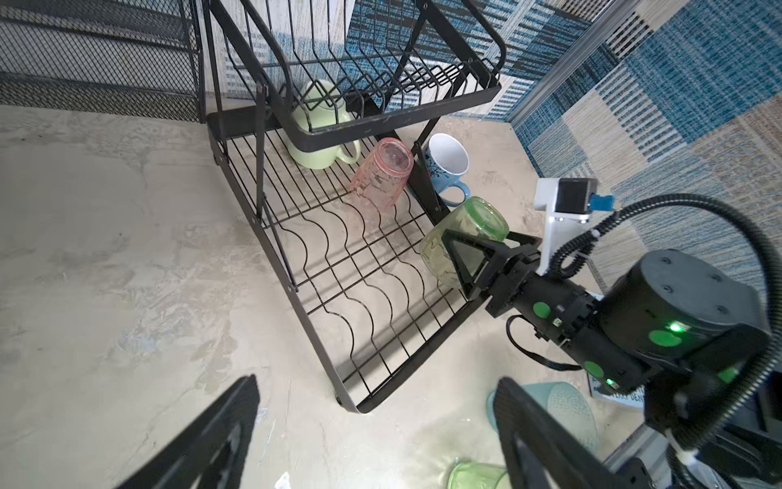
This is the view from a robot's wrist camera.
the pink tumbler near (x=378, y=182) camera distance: 408 mm
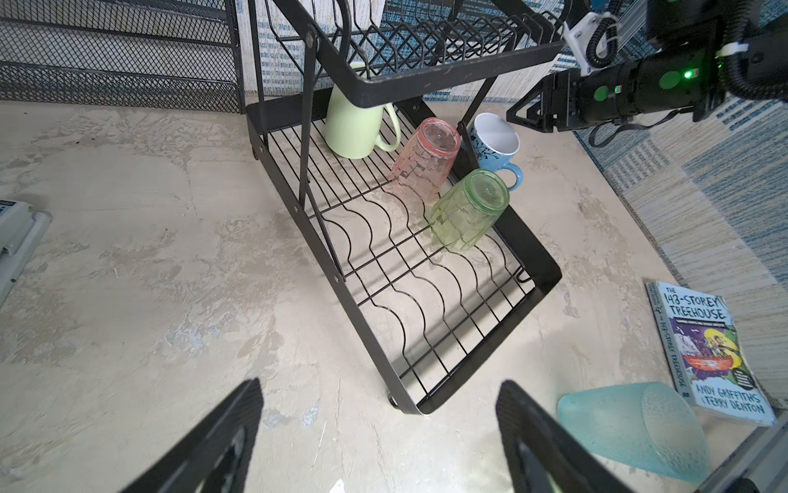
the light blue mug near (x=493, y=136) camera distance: 460 mm
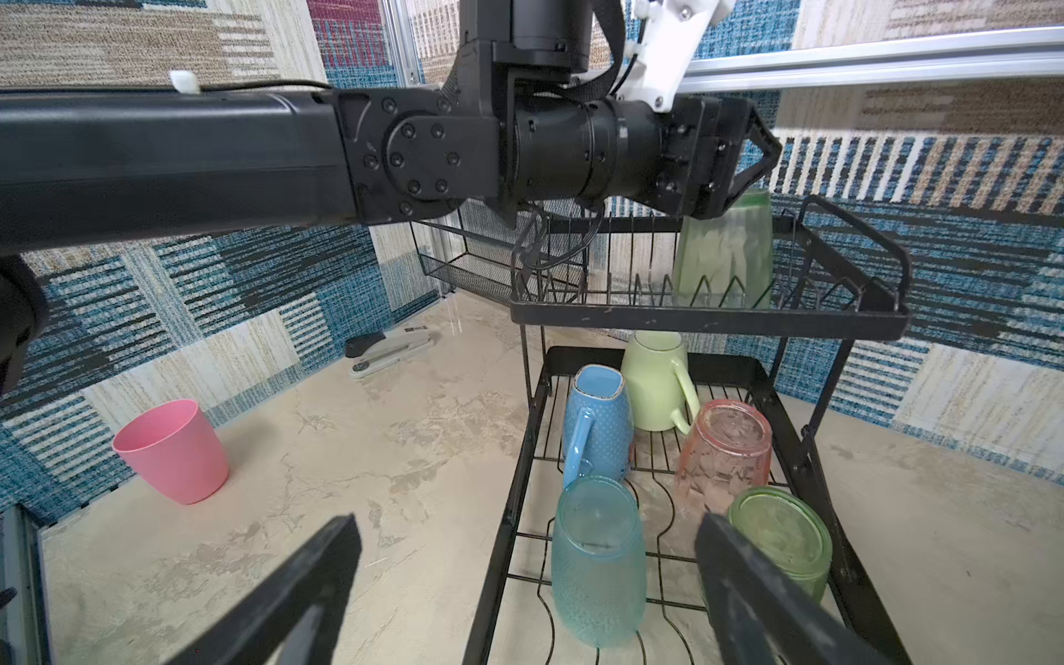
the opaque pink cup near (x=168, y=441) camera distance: 422 mm
